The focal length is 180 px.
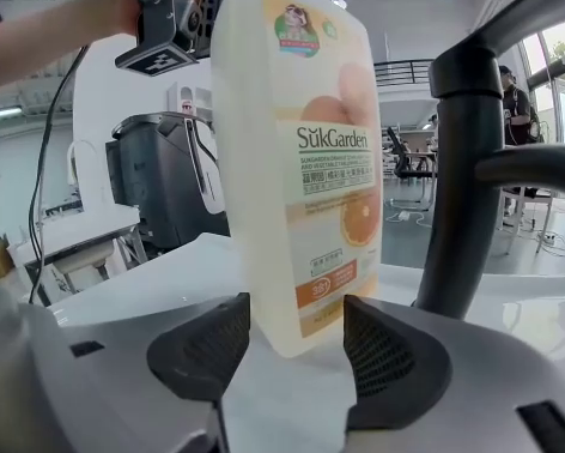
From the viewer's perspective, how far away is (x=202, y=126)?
1297mm

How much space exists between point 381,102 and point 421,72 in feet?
5.236

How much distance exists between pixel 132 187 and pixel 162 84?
6.473ft

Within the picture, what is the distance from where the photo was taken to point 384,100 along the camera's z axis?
4228mm

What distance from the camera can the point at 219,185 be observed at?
1.528m

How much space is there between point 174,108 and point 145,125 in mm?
1605

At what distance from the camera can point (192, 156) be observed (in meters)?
1.226

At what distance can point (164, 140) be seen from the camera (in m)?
1.016

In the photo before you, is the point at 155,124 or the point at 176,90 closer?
the point at 155,124

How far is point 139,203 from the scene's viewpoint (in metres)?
1.103

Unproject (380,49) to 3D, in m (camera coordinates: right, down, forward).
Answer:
(3.070, -5.620, 3.739)

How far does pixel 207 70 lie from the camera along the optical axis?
2.352m

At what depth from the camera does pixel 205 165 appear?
4.455 ft

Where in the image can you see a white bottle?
(296, 138)

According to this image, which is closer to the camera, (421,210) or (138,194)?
(138,194)

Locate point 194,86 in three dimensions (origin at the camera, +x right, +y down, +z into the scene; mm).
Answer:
(-1360, -2045, 2122)

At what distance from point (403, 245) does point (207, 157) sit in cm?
167.1

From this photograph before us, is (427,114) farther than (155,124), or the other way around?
(427,114)
